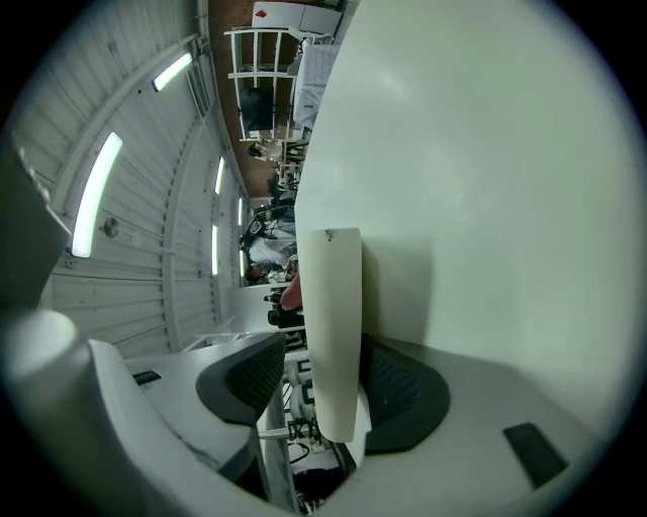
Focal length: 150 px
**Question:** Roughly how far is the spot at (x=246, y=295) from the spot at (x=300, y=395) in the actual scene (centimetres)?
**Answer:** 472.2 cm

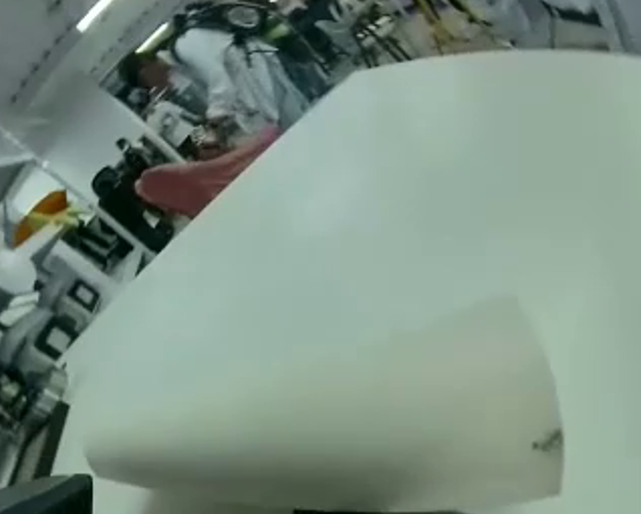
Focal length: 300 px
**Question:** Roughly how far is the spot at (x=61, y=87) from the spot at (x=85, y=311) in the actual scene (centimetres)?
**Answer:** 476.1 cm

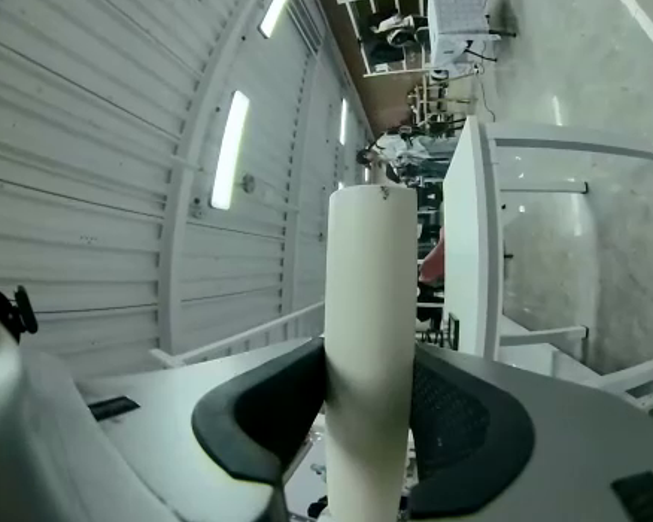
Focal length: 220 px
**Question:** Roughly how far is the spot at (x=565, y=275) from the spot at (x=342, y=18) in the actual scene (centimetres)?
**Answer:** 496.0 cm

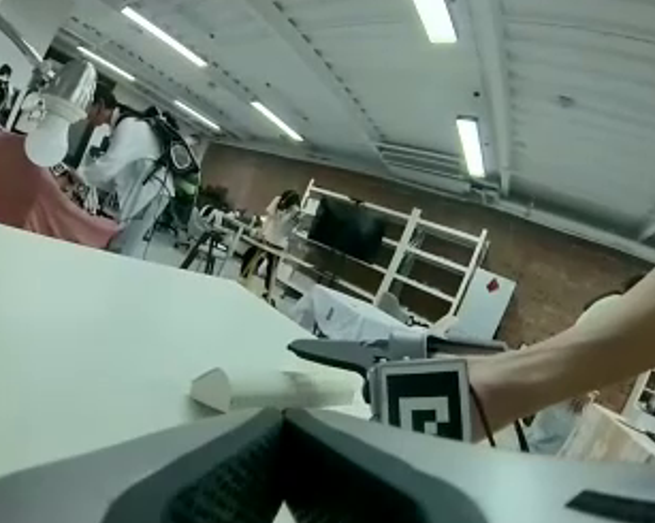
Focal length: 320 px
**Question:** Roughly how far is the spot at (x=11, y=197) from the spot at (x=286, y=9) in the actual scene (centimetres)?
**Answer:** 273.7 cm

